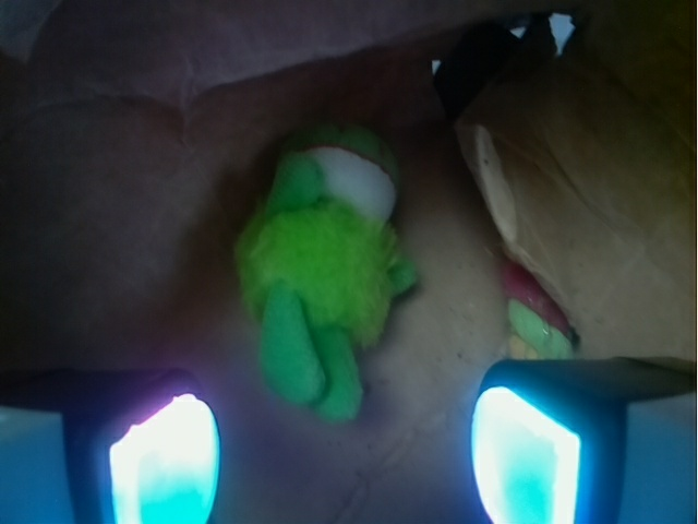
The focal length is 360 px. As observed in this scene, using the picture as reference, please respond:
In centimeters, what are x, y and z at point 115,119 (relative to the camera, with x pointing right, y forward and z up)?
(-4.5, 7.1, 3.0)

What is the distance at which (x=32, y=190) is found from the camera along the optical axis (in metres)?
0.069

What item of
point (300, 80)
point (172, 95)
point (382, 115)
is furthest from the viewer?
point (382, 115)

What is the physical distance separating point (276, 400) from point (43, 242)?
7.1 centimetres

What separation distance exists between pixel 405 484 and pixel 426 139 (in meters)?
0.110

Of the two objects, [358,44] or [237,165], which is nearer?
[358,44]

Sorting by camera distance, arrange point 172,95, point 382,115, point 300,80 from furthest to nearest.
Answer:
point 382,115, point 300,80, point 172,95

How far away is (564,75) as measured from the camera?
10.7cm

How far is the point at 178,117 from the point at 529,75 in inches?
4.20

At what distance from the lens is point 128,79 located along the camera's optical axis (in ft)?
0.213

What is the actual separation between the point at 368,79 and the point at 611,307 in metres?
0.106

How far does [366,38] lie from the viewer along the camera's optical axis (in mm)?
73

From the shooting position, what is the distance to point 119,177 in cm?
8.1

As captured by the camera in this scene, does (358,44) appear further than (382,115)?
No

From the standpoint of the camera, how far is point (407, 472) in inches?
3.75

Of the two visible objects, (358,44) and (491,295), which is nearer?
(358,44)

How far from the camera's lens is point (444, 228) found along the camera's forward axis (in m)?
0.119

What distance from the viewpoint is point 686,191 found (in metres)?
0.105

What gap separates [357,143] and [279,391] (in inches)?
2.47

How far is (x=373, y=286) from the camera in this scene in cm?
8.7

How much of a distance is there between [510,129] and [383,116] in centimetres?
4.3

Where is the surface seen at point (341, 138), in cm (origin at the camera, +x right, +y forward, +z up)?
(0.3, 9.2, 3.3)

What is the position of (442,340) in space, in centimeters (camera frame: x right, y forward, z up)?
(3.3, 10.8, -2.2)
